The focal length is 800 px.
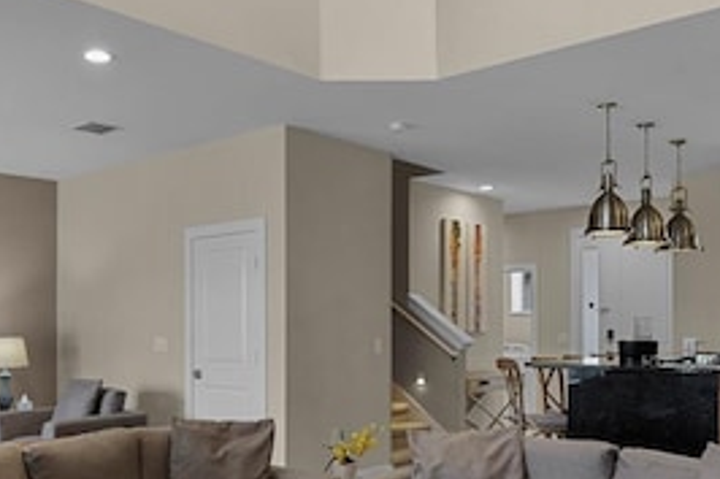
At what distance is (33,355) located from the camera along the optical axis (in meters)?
7.69

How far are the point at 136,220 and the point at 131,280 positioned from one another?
55 cm

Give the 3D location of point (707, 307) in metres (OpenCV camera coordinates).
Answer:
(3.42, 0.72, 8.41)

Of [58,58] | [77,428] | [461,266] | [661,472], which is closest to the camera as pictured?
[661,472]

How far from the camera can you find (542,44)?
15.1ft

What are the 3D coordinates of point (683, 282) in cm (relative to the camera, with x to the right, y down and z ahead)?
(324, 48, 858)

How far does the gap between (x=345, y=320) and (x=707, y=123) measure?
9.95 ft

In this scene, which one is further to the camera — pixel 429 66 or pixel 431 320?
pixel 431 320

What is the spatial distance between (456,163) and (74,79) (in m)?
3.81

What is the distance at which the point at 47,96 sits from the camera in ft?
17.2

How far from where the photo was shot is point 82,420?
563 cm

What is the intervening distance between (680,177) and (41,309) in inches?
254

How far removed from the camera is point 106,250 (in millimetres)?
7483

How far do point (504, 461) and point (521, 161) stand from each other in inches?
177

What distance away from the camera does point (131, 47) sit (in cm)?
441

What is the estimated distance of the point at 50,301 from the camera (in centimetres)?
790

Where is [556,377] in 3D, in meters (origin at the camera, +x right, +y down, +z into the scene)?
(2.12, 1.55, 9.02)

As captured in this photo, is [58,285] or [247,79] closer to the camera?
[247,79]

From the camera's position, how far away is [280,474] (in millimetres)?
3688

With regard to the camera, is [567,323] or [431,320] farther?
[567,323]

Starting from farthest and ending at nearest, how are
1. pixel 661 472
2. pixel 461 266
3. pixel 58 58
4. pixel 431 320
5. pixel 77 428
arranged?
pixel 461 266 > pixel 431 320 > pixel 77 428 > pixel 58 58 > pixel 661 472

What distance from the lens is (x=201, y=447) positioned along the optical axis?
3.60 metres

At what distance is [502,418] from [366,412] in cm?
197
